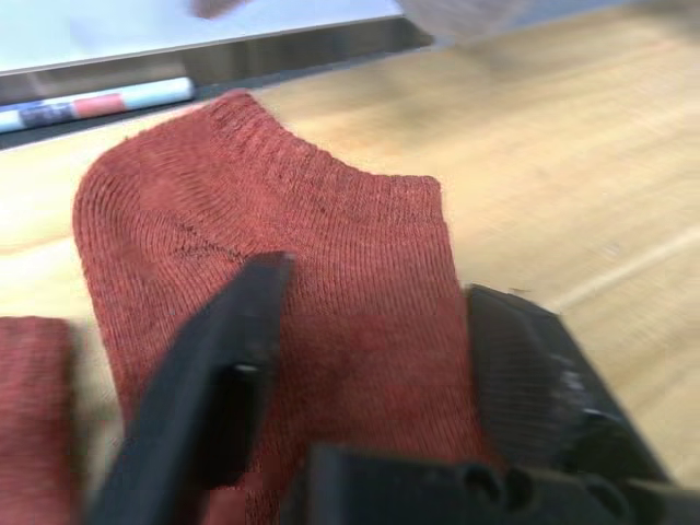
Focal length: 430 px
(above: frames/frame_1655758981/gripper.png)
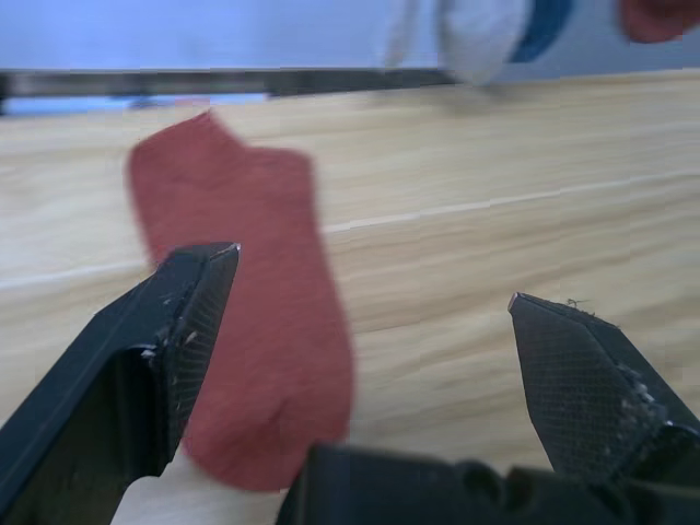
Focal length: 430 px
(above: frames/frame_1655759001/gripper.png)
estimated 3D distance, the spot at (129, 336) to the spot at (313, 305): 148 mm
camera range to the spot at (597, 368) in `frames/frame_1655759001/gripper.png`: 72 mm
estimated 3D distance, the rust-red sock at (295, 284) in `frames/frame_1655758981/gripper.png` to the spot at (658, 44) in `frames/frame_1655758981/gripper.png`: 198 mm
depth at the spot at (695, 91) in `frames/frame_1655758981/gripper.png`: 170 mm
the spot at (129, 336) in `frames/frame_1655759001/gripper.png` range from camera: 63 mm
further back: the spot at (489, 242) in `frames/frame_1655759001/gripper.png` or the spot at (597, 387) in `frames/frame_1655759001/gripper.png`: the spot at (489, 242) in `frames/frame_1655759001/gripper.png`
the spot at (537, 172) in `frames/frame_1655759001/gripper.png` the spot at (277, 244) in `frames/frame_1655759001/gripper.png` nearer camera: the spot at (277, 244) in `frames/frame_1655759001/gripper.png`
